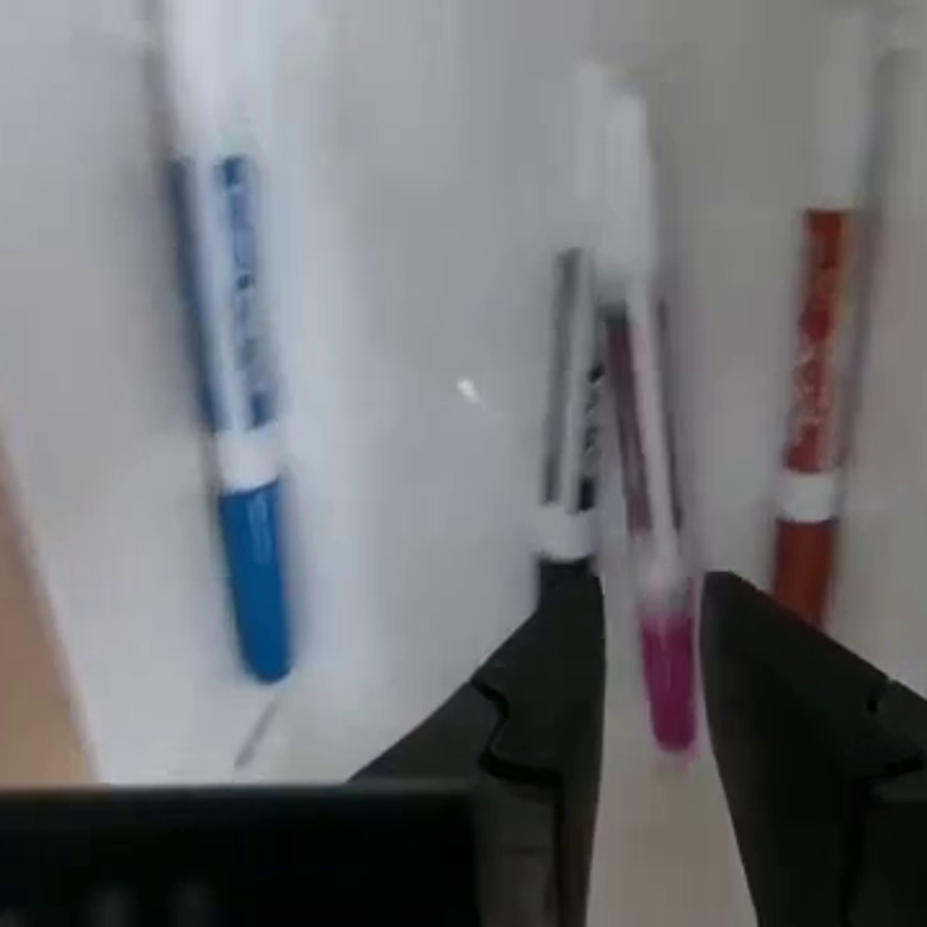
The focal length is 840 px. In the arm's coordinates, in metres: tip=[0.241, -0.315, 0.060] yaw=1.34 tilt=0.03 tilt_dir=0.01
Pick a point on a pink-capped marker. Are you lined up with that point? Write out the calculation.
Pink-capped marker: pixel (647, 518)
Spot straight below the gripper: (630, 458)
Gap right in the image ≈ 0.004 m
Gap up in the image ≈ -0.012 m
Image right, in the arm's axes = (cos(yaw), sin(yaw)) = (cos(1.34), sin(1.34)) = (0.229, 0.973)
Image up, in the arm's axes = (-sin(yaw), cos(yaw)) = (-0.973, 0.229)
Move = gap right * image right + gap up * image up = 0.004 * (0.229, 0.973) + (-0.012) * (-0.973, 0.229) = (0.013, 0.001) m
Target = tip + move = (0.241, -0.315) + (0.013, 0.001) = (0.254, -0.314) m
Distance to move = sqrt(0.013^2 + 0.001^2) = 0.013 m
Lined up (within 0.02 m)? 0.013 < 0.02, so yes
